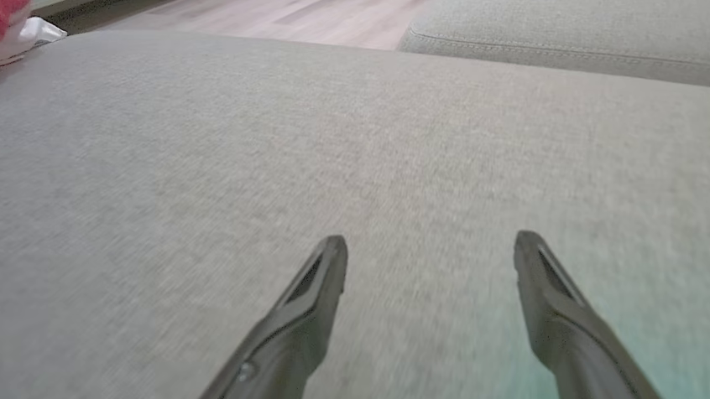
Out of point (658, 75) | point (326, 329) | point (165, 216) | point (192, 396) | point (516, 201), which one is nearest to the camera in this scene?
point (326, 329)

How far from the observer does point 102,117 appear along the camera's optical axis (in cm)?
25.8

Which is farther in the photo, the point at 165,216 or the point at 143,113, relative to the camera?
the point at 143,113

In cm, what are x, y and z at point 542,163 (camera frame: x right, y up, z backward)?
(7.6, 1.5, -16.0)

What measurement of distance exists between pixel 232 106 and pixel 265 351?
193 millimetres

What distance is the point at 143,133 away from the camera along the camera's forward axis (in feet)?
0.763

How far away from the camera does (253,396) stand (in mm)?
69

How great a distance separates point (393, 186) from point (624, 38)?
35.3cm

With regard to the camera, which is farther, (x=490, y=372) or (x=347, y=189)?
(x=347, y=189)

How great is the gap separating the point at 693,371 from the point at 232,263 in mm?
136

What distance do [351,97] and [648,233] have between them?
163 mm

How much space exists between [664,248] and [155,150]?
218mm

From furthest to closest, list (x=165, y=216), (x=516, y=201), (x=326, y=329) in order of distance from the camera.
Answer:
(x=165, y=216)
(x=516, y=201)
(x=326, y=329)

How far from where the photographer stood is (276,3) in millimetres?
2036

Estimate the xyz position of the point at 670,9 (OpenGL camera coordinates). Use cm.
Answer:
(31.6, 19.4, -37.4)

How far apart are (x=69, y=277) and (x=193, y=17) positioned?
2.112m

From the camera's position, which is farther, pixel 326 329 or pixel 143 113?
pixel 143 113

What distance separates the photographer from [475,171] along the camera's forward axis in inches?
6.35

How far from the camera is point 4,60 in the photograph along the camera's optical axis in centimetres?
36.0

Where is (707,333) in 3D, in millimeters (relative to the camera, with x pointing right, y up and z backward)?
(92, -35, -93)

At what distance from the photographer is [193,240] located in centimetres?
15.7

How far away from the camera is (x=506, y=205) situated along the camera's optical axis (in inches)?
5.62

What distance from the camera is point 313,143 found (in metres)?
0.197
